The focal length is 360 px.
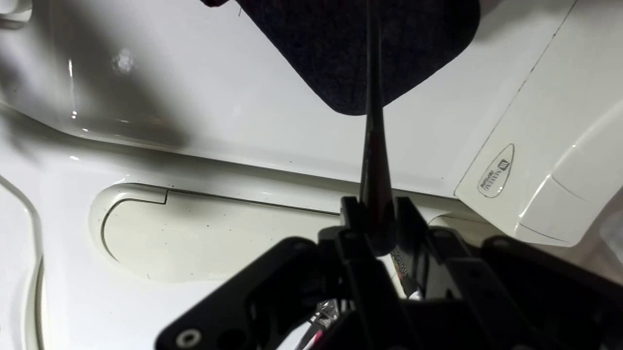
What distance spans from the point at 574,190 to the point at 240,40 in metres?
0.349

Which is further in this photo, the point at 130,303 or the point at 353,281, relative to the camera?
the point at 130,303

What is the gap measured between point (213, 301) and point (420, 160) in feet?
1.122

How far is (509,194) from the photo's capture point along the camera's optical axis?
15.35 inches

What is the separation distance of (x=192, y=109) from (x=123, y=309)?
30.6 centimetres

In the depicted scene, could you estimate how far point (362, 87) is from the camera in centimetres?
32.1

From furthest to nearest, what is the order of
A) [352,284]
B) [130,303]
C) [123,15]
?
[130,303] > [123,15] > [352,284]

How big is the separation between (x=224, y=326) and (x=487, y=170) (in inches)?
15.33

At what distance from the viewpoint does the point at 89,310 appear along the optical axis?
455 millimetres

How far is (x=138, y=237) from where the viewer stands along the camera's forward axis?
0.381 metres

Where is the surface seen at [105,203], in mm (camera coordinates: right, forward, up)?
(-207, 355, -26)

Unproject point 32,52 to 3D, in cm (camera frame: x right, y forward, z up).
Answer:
(-21.9, 27.8, 9.8)

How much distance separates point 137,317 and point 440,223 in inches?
16.33

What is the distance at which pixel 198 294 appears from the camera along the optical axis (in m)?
0.471

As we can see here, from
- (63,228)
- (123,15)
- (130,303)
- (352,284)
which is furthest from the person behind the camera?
(130,303)

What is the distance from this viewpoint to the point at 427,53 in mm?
298

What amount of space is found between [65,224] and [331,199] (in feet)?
0.920

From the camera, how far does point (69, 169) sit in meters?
0.333

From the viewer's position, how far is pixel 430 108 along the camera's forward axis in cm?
36.1

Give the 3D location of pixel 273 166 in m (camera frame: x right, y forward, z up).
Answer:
(-0.043, 0.371, 0.012)

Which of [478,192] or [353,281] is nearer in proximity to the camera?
[353,281]

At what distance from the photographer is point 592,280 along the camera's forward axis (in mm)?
102

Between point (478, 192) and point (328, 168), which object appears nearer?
point (328, 168)
